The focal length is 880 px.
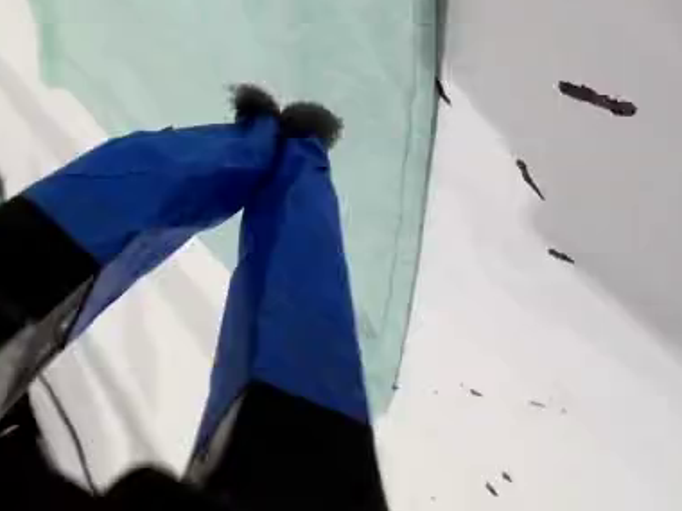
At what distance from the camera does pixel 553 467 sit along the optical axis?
176 millimetres

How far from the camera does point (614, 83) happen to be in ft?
0.455

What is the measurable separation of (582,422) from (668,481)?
0.055 ft

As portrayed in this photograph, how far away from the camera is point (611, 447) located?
0.536 ft

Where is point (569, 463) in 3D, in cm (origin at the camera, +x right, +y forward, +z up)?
(4.2, 17.3, -3.8)

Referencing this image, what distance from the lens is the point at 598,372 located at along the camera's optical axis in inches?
6.30

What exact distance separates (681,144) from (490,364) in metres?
0.064

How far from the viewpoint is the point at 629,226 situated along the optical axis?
5.72 inches

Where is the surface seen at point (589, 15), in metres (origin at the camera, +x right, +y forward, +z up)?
(0.038, 0.138, 0.037)

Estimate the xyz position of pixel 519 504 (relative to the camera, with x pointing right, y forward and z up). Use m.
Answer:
(0.036, 0.187, -0.050)

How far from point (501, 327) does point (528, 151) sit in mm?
38

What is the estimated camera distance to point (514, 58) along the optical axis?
151mm

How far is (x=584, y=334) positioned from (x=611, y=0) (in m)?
0.058

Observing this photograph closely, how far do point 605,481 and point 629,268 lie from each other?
4.3 cm

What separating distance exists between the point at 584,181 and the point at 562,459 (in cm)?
5.6

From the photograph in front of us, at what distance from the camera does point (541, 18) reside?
0.144 m

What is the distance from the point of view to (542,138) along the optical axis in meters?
0.152

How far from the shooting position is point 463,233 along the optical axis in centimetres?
17.6
